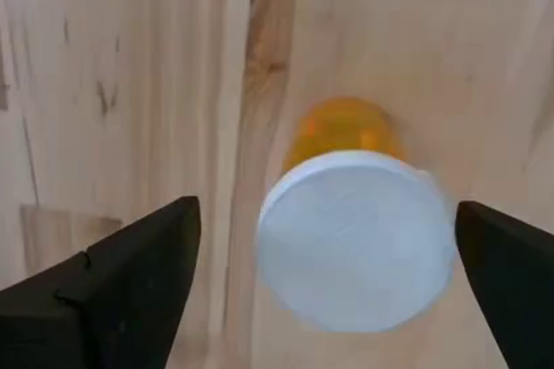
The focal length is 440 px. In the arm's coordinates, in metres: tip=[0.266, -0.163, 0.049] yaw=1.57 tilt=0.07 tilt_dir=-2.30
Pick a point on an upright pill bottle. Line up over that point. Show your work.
Upright pill bottle: at (357, 231)
Where the gripper would land: (335, 223)
Error right in the picture ≈ 0.005 m
Error up in the picture ≈ 0.003 m
Picture right, in the arm's axes = (cos(yaw), sin(yaw)) = (cos(1.57), sin(1.57)) = (0.001, 1.000)
Picture up, in the arm's axes = (-sin(yaw), cos(yaw)) = (-1.000, 0.001)
Move = error right × picture right + error up × picture up = 0.005 × (0.001, 1.000) + 0.003 × (-1.000, 0.001) = (-0.003, 0.005) m
Target = tip + move = (0.266, -0.163) + (-0.003, 0.005) = (0.263, -0.158) m
Length of the move = √((-0.003)² + 0.005²) = 0.006 m
Already lined up (within 0.02 m)? 0.006 < 0.02, so yes
